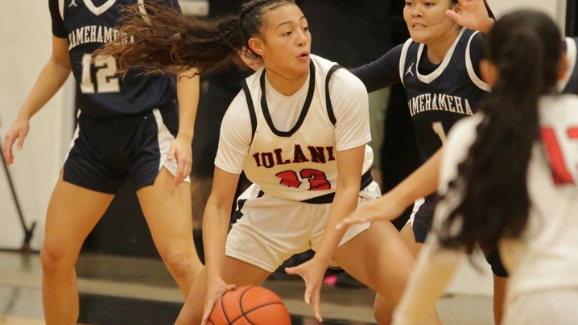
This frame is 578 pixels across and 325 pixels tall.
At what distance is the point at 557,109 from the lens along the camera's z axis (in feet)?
19.3

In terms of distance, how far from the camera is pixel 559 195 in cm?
570

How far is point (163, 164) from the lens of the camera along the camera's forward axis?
11113mm

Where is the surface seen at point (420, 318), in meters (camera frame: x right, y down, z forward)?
(0.26, 0.31, 5.91)

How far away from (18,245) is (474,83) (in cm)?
1237

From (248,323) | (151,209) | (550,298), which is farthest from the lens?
(151,209)

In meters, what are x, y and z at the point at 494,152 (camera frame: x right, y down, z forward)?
(0.39, -0.02, 5.69)

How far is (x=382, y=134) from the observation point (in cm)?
1821

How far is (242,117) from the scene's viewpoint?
31.1ft

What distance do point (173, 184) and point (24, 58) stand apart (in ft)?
35.9

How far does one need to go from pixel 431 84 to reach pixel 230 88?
9608 mm

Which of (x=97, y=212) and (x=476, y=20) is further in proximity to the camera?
(x=97, y=212)

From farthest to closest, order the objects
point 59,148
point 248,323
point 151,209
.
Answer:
point 59,148 → point 151,209 → point 248,323

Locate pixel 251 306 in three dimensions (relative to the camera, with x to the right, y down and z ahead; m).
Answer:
(-0.11, 0.44, 9.11)

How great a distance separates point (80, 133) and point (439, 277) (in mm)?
5804

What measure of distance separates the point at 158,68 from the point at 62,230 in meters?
1.09

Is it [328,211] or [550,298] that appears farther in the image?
[328,211]

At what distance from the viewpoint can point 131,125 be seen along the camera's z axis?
37.3ft

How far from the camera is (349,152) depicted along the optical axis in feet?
30.8

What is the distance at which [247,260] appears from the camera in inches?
390

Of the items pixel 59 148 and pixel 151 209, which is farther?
pixel 59 148

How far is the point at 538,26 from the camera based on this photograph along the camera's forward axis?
5.91 m

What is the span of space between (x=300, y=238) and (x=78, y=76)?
1.98 metres
